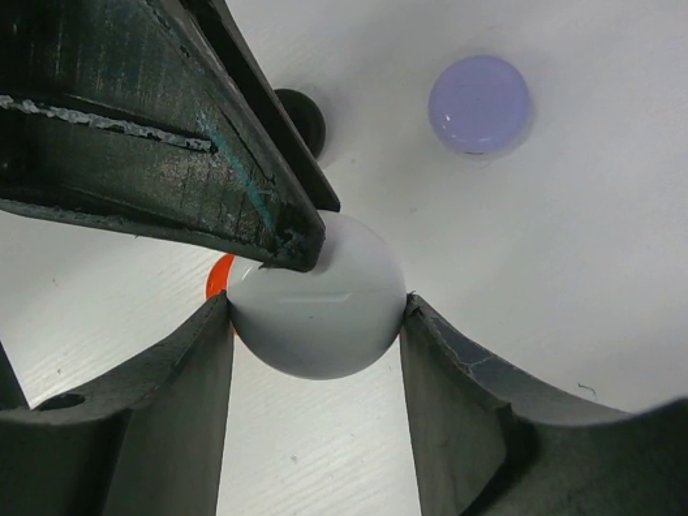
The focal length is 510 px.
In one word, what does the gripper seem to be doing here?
Grasping
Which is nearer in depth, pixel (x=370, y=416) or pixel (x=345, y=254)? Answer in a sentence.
Pixel (x=345, y=254) is the nearer one.
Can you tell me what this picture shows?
Dark gripper fingers close around a smooth, rounded white object above a pale surface, with purple, black and orange items nearby.
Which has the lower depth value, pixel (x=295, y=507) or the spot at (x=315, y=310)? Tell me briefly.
Going with the spot at (x=315, y=310).
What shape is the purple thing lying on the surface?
Round, like a disc
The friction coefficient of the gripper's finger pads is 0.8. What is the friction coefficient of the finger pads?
The finger pads have a friction coefficient of 0.8.
